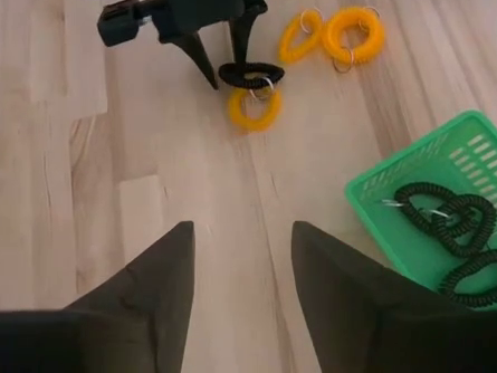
The green slotted plastic basket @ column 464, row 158 lies roughly 0.264 metres from the fingertips.
